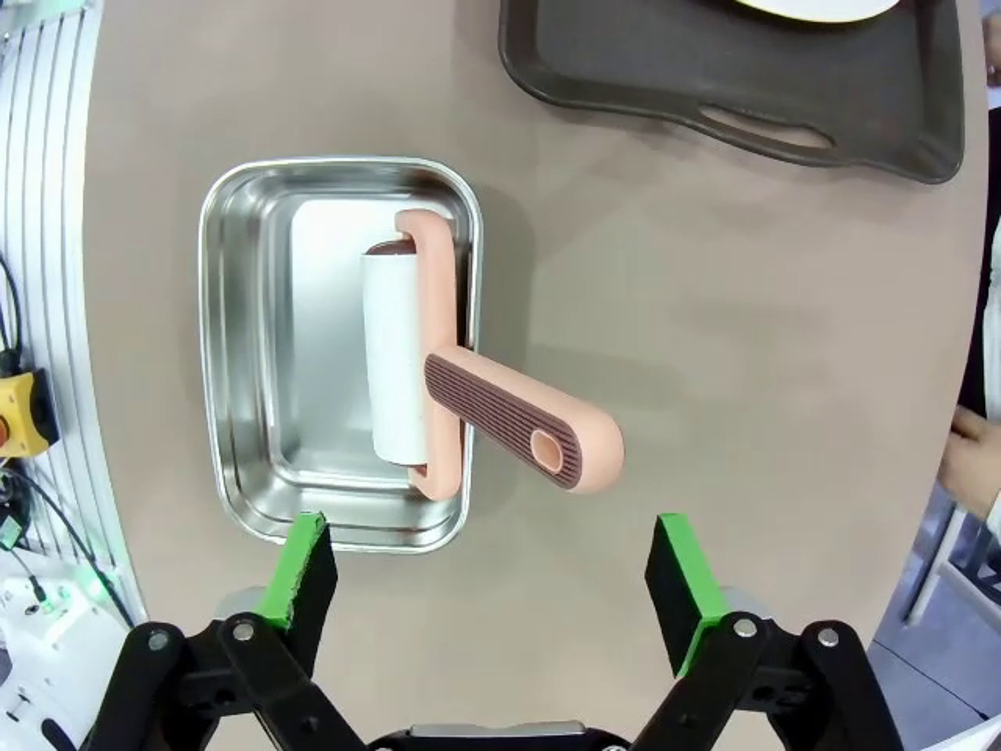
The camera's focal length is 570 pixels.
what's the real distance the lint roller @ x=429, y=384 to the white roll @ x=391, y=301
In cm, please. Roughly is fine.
4 centimetres

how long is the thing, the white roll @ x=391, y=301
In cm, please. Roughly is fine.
10 centimetres

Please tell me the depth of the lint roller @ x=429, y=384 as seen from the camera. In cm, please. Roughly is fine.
24 centimetres

